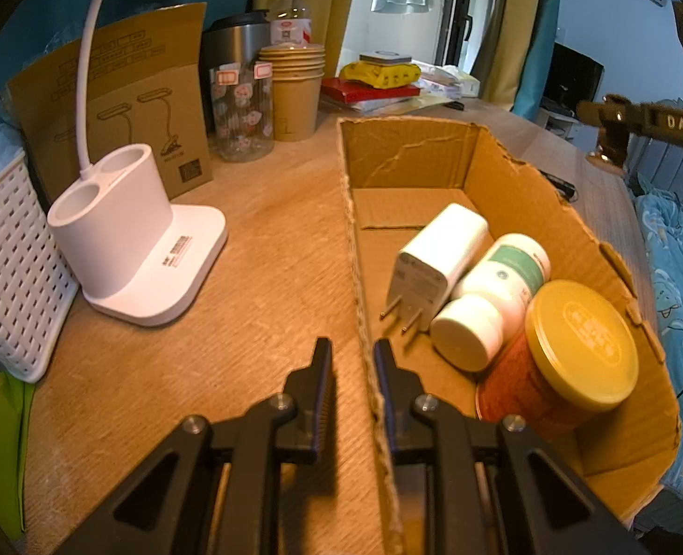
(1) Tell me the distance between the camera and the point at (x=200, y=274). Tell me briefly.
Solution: Close to 15.9 cm.
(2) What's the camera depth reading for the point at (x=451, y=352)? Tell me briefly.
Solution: Roughly 12.6 cm.
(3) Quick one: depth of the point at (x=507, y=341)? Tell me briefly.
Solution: Looks like 11.2 cm.
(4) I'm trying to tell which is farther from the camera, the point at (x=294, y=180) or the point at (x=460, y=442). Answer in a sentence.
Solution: The point at (x=294, y=180) is deeper.
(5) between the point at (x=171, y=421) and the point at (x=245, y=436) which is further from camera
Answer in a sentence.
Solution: The farther one is the point at (x=171, y=421).
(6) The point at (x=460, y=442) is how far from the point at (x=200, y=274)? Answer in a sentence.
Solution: I'd say 15.9 cm.
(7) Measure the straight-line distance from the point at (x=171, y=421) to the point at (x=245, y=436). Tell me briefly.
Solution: Somewhere around 7.7 cm.
